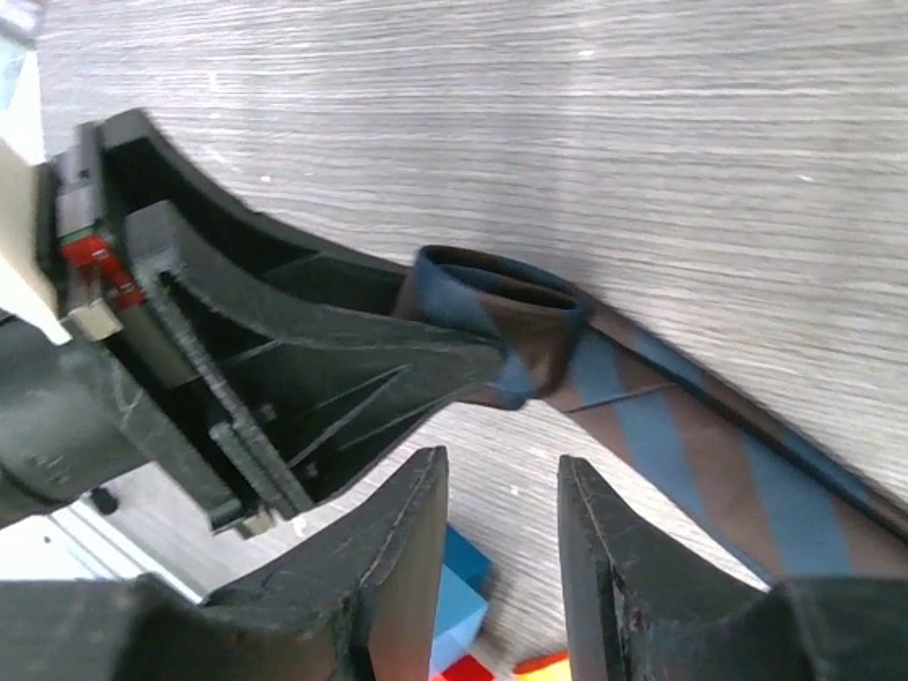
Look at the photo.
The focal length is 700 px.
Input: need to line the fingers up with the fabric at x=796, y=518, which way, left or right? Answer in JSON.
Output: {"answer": "right"}
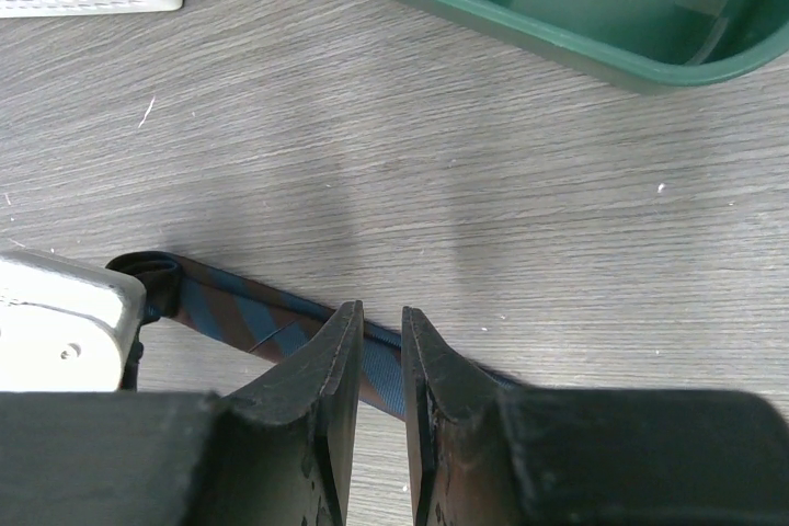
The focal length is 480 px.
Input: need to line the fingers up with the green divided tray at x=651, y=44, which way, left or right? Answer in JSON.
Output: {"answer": "right"}
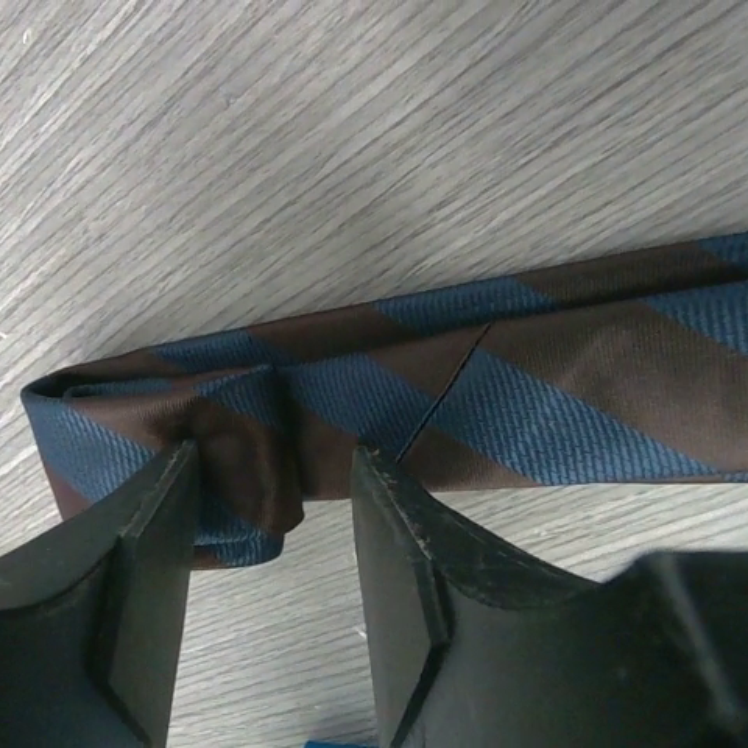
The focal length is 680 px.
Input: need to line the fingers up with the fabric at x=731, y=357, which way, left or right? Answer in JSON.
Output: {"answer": "right"}
